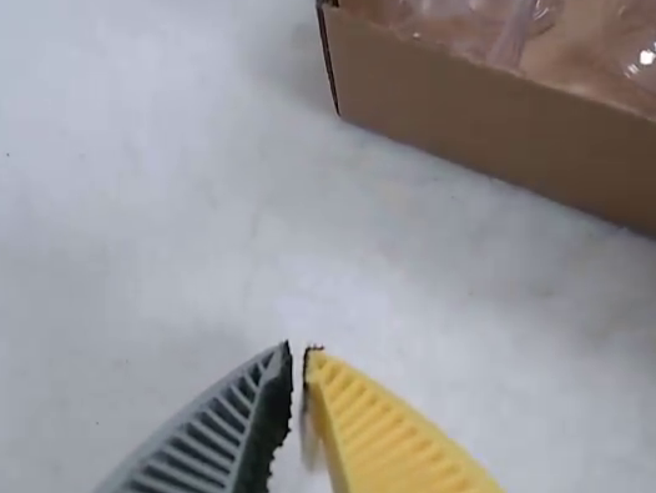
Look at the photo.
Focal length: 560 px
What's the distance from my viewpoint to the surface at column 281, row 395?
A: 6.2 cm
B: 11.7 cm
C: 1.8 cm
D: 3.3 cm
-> B: 11.7 cm
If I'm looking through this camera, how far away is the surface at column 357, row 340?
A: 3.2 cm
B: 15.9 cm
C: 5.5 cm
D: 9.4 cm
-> B: 15.9 cm
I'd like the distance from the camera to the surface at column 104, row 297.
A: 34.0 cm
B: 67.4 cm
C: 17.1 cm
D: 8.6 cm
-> C: 17.1 cm
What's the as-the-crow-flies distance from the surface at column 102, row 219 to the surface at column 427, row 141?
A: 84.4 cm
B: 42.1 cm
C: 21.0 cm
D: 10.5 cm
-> D: 10.5 cm
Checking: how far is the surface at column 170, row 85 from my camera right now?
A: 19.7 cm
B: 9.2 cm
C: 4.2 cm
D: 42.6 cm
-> A: 19.7 cm
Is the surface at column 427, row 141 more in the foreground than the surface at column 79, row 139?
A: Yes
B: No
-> A: Yes
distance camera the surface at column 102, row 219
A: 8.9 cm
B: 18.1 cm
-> B: 18.1 cm
